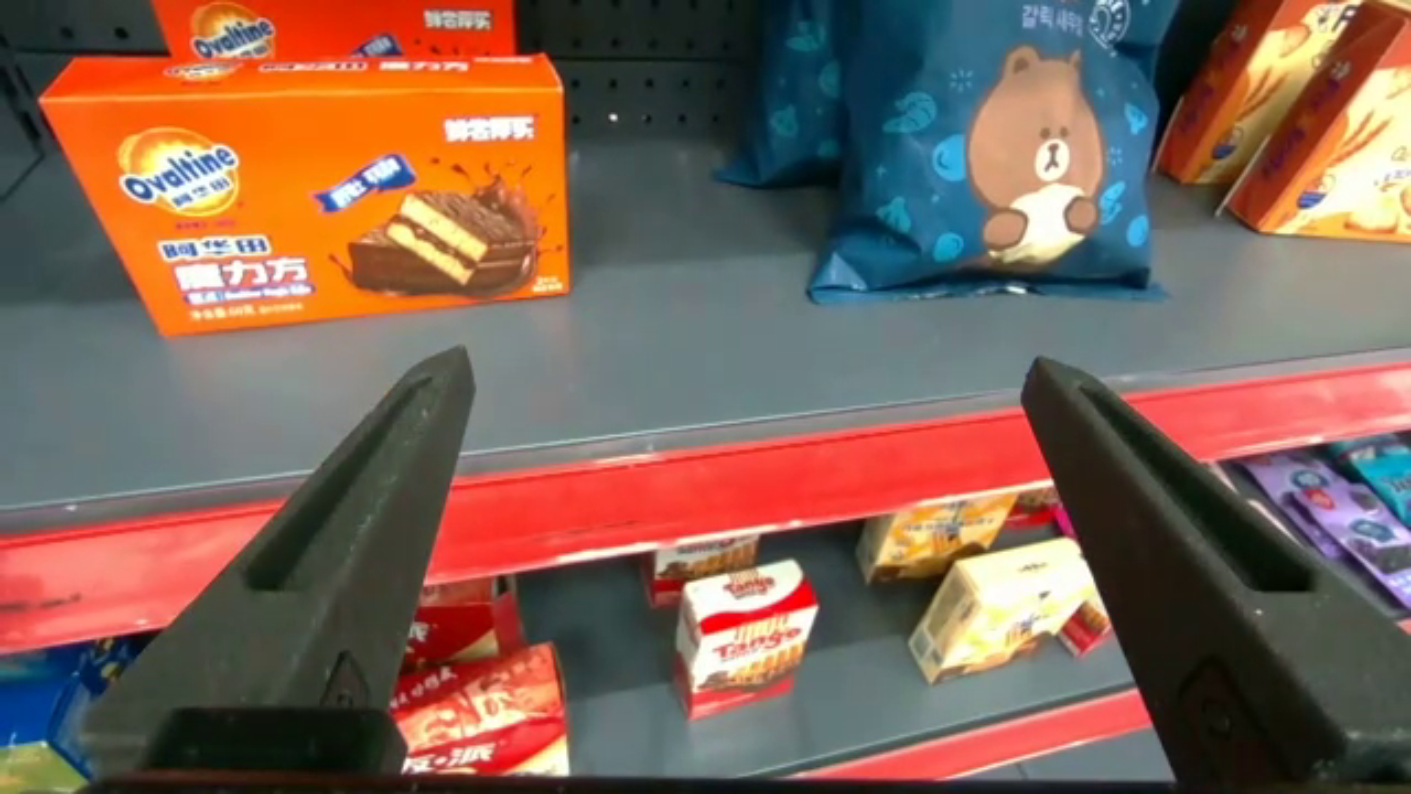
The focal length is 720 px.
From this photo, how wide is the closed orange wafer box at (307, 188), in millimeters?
111 mm
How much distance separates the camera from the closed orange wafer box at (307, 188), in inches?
11.6 in
